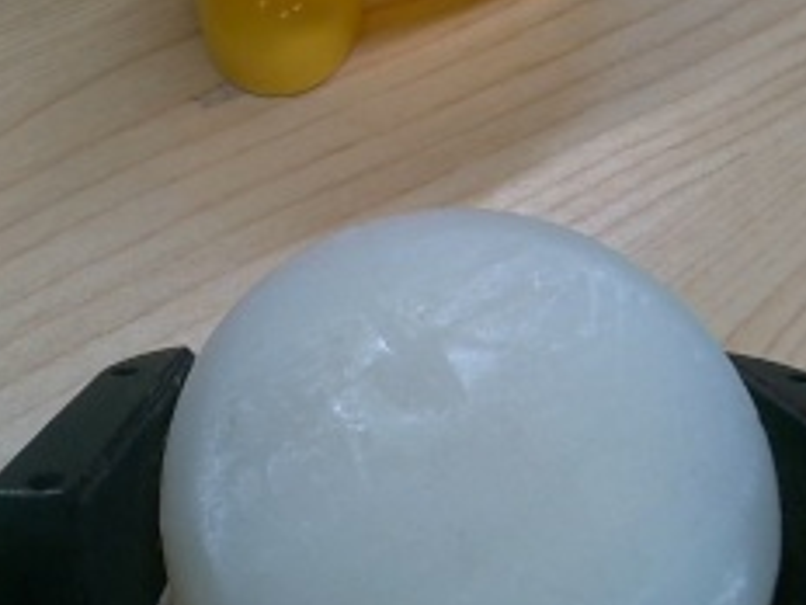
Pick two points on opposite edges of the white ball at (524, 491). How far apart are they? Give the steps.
Actual size ~ 6.1 cm
Edges: (165, 491), (772, 491)
Size in the image = 772 - 165 = 607 px
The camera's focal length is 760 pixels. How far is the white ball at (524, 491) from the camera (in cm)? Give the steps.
Depth = focal length * actual size / size in the image = 760 * 6.1 / 607 = 7.6 cm
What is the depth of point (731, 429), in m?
0.076
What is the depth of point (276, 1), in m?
0.133
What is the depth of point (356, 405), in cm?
7.3
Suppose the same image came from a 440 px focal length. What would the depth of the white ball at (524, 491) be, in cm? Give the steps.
Depth = focal length * actual size / size in the image = 440 * 6.1 / 607 = 4.4 cm
